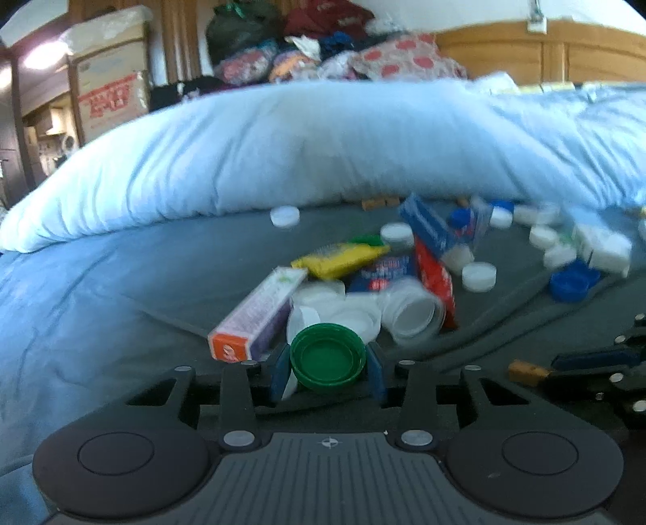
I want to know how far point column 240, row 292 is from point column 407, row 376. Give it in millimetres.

205 millimetres

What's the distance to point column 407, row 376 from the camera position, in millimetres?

99 millimetres

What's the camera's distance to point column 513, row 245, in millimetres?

300 millimetres

